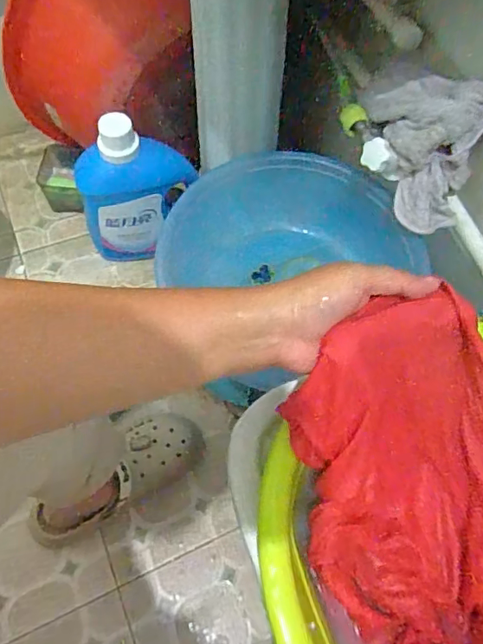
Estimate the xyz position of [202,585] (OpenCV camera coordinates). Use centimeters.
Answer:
(-5.6, 38.2, 74.7)

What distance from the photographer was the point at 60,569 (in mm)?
750

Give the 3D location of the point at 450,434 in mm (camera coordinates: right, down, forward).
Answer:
(160, 86, 380)

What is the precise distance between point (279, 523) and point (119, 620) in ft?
1.61

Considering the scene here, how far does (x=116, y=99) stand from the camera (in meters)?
0.76

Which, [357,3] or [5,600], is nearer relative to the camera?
[357,3]

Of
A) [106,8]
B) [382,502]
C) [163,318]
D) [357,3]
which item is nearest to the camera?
[163,318]

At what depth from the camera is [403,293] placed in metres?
0.33

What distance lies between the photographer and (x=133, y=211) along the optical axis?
2.683ft

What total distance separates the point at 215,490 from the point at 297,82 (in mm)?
638

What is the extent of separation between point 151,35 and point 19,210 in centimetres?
48.4

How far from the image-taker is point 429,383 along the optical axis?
37.1 cm

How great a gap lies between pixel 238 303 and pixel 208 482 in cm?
53.8

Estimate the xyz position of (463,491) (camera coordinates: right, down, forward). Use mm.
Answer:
(171, 130, 382)

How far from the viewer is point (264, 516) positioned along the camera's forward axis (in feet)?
1.20

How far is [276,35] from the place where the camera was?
0.67m

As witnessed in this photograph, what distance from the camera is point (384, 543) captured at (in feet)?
1.31

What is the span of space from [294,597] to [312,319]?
0.19 metres

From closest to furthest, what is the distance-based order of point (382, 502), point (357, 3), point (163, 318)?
point (163, 318)
point (382, 502)
point (357, 3)

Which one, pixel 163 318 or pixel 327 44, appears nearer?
pixel 163 318

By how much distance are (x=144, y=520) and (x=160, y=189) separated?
1.670ft

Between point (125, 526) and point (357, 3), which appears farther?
point (125, 526)

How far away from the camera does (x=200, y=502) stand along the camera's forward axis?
2.582 ft
